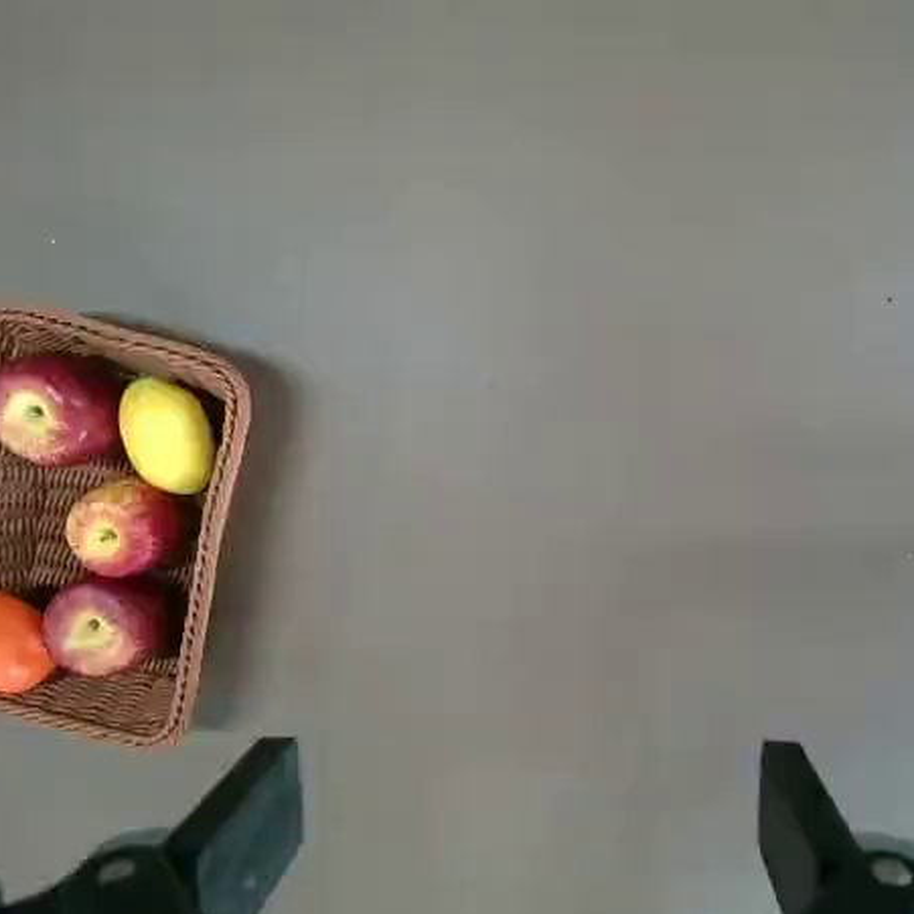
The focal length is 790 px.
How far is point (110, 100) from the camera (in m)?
0.570
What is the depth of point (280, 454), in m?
0.606
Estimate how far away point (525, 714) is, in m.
0.634
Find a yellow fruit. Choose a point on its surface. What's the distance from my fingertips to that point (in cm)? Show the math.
Where the fingertips would meet: at (535, 752), depth ~ 15.6 cm
Yellow fruit: at (165, 430), depth ~ 54.9 cm
Ahead = object depth - fingertip depth = 54.9 - 15.6 = 39.3 cm
Right of the fingertips ~ -28.1 cm
Down from the fingertips ~ -9.8 cm
Distance = sqrt(ahead**2 + right**2 + down**2) = sqrt(39.3**2 + (-28.1)**2 + (-9.8)**2) = 49.3 cm
